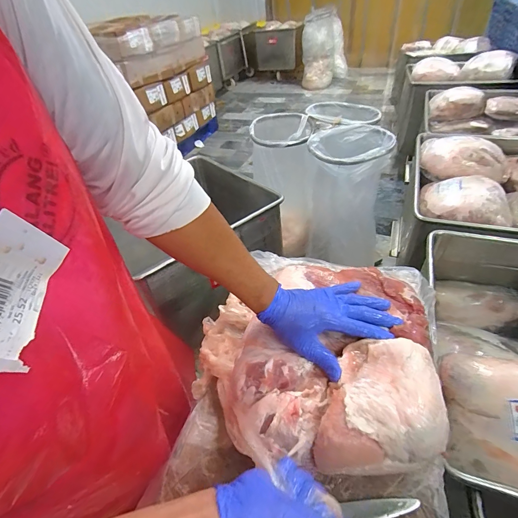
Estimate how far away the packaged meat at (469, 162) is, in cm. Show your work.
Edges: (419, 156), (507, 160)
Physical size ≈ 35.0 cm
Size in the image = √((507 − 419)² + (160 − 156)²) = 88 px
Focal length ≈ 310 px
Distance from the camera = focal length × physical size / size in the image = 310 × 35.0 / 88 = 123.3 cm
